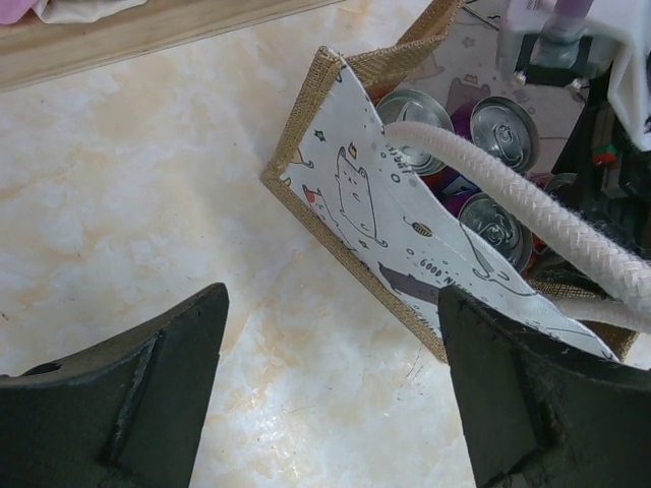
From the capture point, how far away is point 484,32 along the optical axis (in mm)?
248

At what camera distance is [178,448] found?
0.340 feet

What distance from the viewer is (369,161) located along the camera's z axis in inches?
7.65

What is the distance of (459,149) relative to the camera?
0.127 m

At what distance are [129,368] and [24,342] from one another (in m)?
0.233

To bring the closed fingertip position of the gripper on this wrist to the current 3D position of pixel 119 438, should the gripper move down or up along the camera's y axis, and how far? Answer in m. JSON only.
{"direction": "down", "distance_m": 0.018}

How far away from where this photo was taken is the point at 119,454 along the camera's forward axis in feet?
0.248

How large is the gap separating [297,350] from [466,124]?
0.197 metres

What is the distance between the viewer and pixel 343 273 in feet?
1.056

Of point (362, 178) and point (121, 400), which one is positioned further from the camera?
point (362, 178)

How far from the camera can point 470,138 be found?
0.243 meters

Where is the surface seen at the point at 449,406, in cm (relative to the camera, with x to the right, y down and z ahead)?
(9.8, 13.4, 32.7)

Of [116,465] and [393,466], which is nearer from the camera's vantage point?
[116,465]

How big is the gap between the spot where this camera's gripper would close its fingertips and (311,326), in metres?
0.164

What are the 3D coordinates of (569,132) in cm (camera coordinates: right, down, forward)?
(16.0, -7.5, 26.4)

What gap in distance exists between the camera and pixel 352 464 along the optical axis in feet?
0.970

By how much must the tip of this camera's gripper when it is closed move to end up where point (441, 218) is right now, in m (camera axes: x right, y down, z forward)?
(0.050, -0.031, 0.032)

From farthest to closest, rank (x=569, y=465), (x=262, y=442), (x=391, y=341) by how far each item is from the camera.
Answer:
(x=391, y=341) → (x=262, y=442) → (x=569, y=465)

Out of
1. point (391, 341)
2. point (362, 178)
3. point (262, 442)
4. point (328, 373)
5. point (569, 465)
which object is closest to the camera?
point (569, 465)

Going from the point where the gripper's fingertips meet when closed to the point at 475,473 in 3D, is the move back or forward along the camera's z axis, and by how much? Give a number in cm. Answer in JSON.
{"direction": "back", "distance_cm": 3.7}

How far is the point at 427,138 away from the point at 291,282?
0.190 meters

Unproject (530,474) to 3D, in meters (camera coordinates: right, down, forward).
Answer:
(0.041, 0.047, 0.081)

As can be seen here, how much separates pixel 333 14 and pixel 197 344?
0.351m

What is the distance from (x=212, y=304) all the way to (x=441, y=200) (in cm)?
16.7

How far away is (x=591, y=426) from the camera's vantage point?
0.061m

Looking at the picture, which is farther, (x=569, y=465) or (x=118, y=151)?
(x=118, y=151)

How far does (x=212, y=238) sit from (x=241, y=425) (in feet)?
0.446
